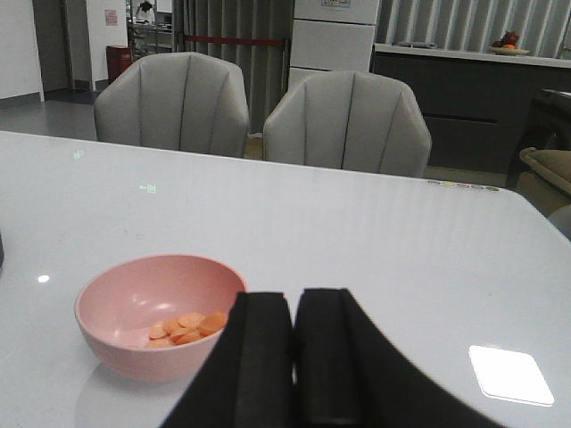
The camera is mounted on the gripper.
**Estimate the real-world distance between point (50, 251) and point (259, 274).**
Approximately 9.7 inches.

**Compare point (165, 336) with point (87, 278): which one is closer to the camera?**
Point (165, 336) is nearer.

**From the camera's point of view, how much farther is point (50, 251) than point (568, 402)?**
Point (50, 251) is 6.1 inches farther back.

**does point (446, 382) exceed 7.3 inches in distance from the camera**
yes

